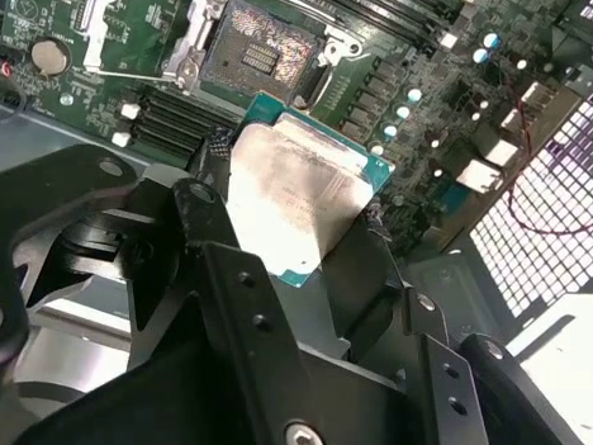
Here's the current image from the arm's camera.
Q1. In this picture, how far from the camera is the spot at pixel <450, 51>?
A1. Around 29.7 cm

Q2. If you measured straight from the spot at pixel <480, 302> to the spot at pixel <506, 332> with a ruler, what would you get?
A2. Around 2.6 cm

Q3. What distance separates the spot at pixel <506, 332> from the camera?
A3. Around 26.8 cm

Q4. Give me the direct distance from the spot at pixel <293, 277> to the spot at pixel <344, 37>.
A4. Around 18.5 cm

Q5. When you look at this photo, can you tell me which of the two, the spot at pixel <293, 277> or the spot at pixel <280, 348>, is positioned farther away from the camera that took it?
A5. The spot at pixel <293, 277>

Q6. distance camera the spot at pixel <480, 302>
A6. Around 29.1 cm

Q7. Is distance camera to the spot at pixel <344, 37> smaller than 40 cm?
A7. Yes

